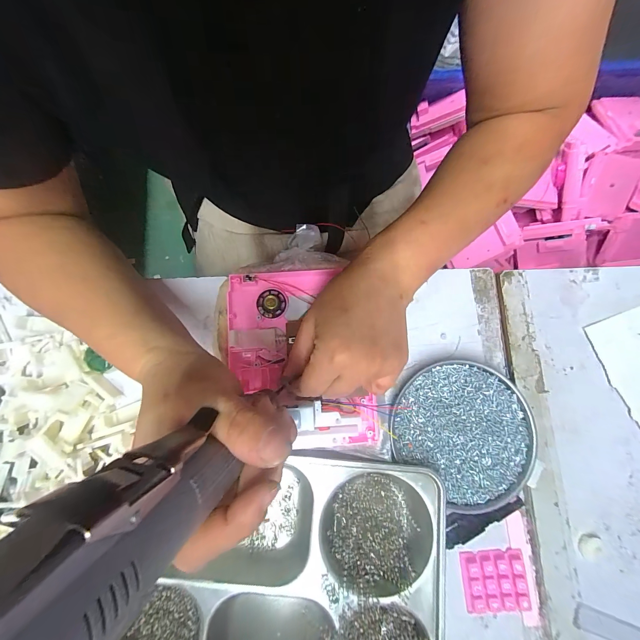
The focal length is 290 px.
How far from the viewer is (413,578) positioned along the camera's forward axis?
25.3 centimetres

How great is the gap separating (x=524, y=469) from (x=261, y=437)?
0.281 metres

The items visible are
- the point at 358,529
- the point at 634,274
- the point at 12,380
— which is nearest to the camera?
the point at 358,529

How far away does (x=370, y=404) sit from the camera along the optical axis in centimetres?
26.9

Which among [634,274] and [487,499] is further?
[634,274]

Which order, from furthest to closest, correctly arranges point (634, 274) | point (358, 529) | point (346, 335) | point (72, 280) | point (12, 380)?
point (634, 274), point (12, 380), point (358, 529), point (72, 280), point (346, 335)

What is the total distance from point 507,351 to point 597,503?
16.4 cm

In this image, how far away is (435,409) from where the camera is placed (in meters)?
0.299

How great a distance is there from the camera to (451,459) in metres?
0.288

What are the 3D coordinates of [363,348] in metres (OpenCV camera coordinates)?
(0.030, 0.019, 0.200)

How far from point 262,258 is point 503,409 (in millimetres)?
330

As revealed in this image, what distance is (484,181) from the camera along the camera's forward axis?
0.236 m

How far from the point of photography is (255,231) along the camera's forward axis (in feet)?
1.291

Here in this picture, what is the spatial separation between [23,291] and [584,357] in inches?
20.55

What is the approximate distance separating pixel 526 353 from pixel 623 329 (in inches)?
4.65

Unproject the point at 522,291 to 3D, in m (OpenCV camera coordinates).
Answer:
(0.222, -0.031, 0.322)

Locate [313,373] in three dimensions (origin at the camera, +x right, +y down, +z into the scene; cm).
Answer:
(-0.5, 3.8, 21.0)

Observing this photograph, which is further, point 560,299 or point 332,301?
point 560,299

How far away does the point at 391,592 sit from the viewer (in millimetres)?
250

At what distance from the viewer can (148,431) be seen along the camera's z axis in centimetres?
14.8

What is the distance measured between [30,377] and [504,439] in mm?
481

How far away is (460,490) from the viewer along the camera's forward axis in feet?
0.916

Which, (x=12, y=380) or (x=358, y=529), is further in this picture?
(x=12, y=380)
